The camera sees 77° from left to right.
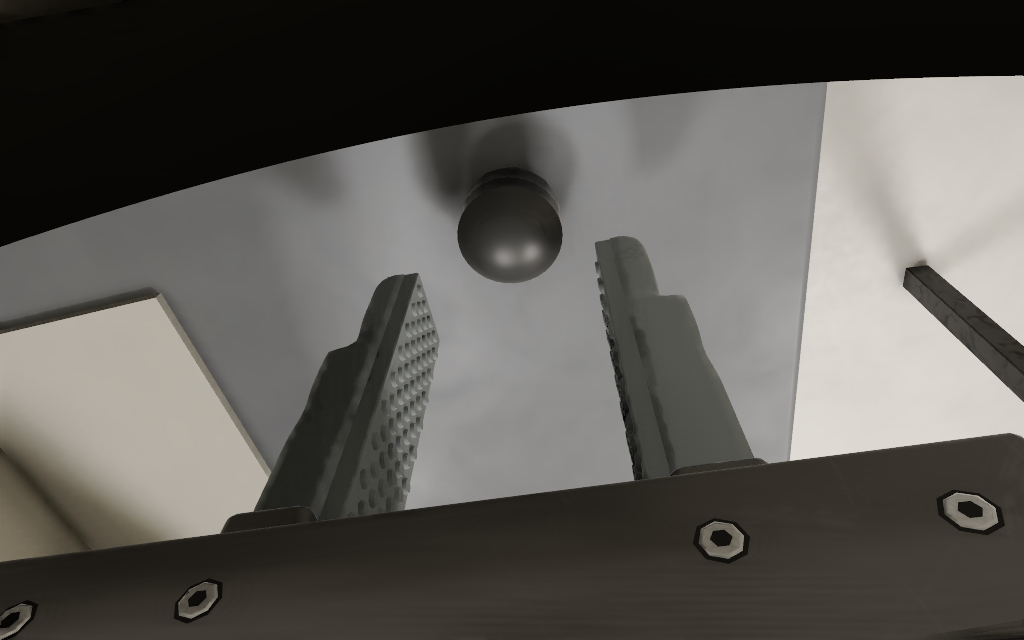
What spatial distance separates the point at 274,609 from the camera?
0.061 m

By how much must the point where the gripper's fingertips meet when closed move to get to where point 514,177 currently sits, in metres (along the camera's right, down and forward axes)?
(0.000, -0.029, 0.006)

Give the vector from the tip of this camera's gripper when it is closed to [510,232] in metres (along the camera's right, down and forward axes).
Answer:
(-0.001, -0.014, -0.001)

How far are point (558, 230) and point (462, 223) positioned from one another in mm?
23

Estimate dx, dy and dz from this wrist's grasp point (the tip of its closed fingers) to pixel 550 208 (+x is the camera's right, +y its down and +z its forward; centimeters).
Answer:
(0.9, -2.0, 0.2)

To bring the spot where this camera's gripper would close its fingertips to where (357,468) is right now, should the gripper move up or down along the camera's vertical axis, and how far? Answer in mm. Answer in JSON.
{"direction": "down", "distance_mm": 28}

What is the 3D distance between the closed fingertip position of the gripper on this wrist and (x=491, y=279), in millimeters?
14

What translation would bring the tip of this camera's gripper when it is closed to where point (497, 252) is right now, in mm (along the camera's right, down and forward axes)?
(-4, -10, 1)

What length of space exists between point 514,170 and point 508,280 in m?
0.028

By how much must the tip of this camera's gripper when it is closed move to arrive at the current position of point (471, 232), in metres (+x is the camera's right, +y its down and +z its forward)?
(-0.010, -0.015, 0.002)

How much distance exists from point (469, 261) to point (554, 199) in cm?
2.7

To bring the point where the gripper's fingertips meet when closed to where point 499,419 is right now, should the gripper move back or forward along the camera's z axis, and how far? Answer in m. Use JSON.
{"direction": "forward", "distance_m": 0.057}

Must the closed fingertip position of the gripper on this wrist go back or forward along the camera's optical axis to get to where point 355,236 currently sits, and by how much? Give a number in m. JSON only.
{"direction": "forward", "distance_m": 0.024}

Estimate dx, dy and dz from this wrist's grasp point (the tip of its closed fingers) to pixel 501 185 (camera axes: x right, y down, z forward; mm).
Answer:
(-3, -26, 2)

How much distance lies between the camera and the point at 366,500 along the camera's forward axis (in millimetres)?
97

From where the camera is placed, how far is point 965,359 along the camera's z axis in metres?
1.151

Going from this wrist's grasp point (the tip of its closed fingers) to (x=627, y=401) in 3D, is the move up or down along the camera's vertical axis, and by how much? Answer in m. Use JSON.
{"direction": "down", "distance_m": 0.019}

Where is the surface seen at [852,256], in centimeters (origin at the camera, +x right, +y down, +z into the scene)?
(55.6, -10.4, 105.0)

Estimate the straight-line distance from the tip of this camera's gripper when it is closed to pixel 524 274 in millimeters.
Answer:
9

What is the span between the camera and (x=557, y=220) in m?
0.156
